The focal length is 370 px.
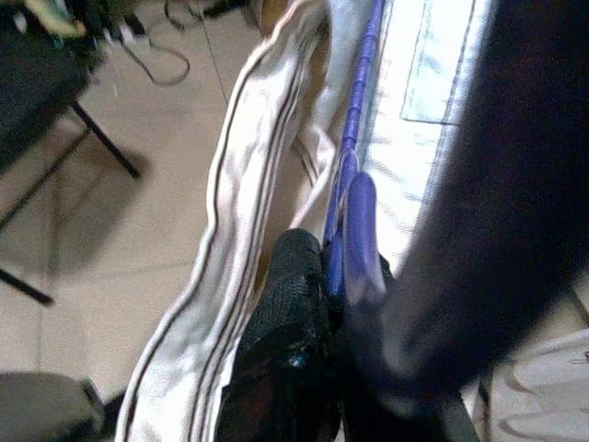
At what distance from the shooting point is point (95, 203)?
3.125ft

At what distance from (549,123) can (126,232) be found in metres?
0.984

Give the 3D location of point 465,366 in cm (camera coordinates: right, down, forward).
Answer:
(2.8, 2.4, 6.1)

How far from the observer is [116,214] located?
94.5cm

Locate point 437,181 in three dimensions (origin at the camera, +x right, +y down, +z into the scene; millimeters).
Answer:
(26, -6, 68)

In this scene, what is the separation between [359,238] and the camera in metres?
0.075

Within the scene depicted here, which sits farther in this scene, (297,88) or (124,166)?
(124,166)

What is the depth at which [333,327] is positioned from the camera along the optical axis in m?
0.076

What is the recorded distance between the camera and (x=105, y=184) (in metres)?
0.984

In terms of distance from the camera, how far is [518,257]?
0.052 metres

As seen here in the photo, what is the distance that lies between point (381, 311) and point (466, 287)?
1.9cm

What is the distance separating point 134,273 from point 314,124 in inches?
32.91

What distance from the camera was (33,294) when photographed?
0.815 meters

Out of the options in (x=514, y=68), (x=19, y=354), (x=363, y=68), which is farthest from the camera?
(x=19, y=354)

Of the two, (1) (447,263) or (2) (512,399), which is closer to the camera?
(1) (447,263)

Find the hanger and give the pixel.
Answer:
(354, 165)

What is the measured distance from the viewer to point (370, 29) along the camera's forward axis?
12.8 cm

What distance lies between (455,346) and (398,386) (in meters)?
0.012
